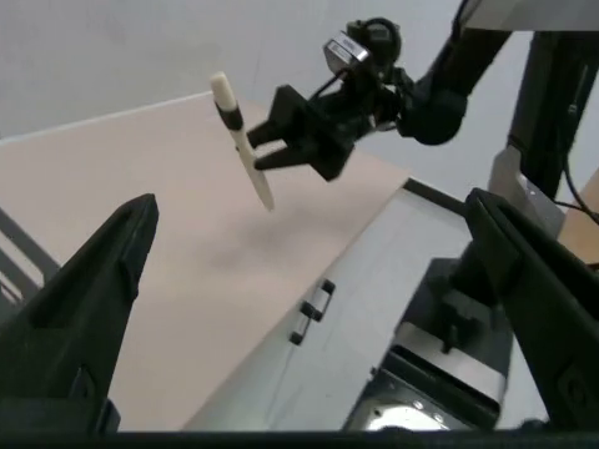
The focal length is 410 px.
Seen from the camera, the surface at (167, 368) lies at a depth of 428 millimeters.
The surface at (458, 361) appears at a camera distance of 512 millimeters.
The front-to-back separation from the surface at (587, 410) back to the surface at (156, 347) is 364 millimeters.
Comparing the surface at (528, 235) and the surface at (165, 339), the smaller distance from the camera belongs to the surface at (528, 235).
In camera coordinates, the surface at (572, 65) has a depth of 424 millimeters.
